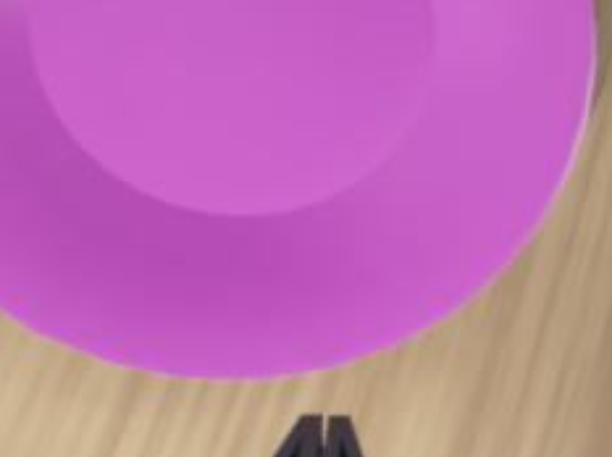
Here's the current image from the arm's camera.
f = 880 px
The camera is separated from the plate at (211, 24) by 26.0 cm.
The distance from the camera to the spot at (311, 77) comes out to 26.2 cm.
Looking through the camera, the spot at (348, 101) is about 26.3 cm away.
The depth at the spot at (106, 345) is 22.5 cm.
Relative to the camera, the spot at (216, 59) sits at a depth of 25.9 cm.
The image puts the spot at (30, 135) at a depth of 24.5 cm.
From where the picture was taken, the spot at (382, 211) is about 25.4 cm away.
